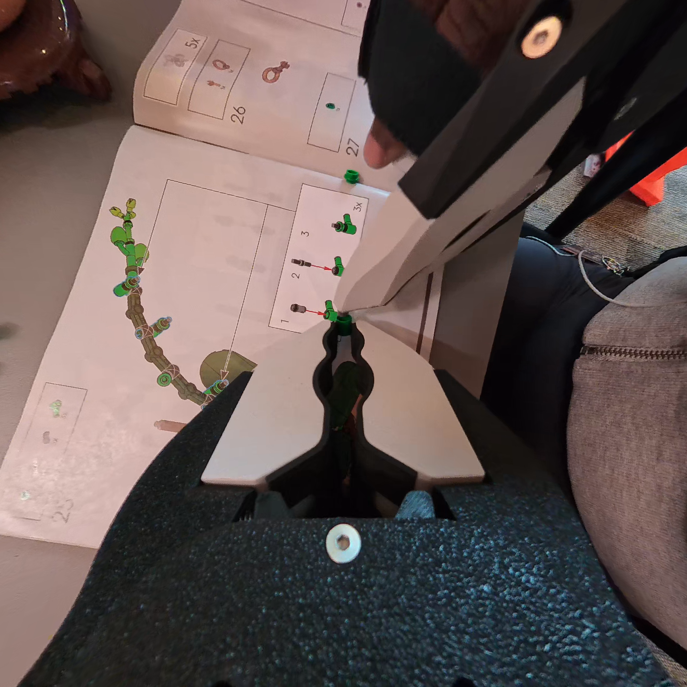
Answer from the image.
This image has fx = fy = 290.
1. How much distance separates the camera from point (473, 403)?
3.3 in.
2. Let me know the depth of point (671, 224).
42.2 in.
3. Any idea how far point (564, 198) is from point (671, 224)?
17.4 in.
4. which is nearer, point (564, 198) or point (517, 145)
Point (517, 145).
5. Check whether the distance from the camera to point (549, 430) is below 7 in. Answer yes or no.
No.
6. Depth to point (343, 309), please.
4.9 in.
7. How far back from the lens is point (159, 254)?
5.7 in.
